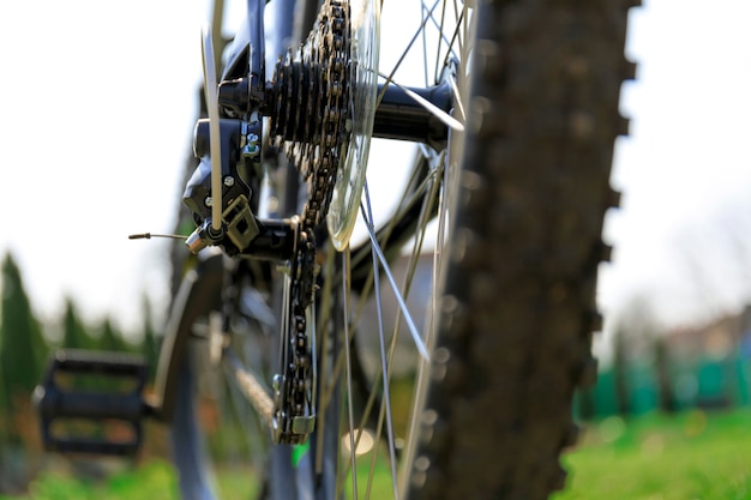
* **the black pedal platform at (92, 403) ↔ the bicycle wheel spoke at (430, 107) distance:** 59cm
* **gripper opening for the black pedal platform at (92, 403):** 10cm
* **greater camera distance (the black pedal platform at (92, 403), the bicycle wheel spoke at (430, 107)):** the black pedal platform
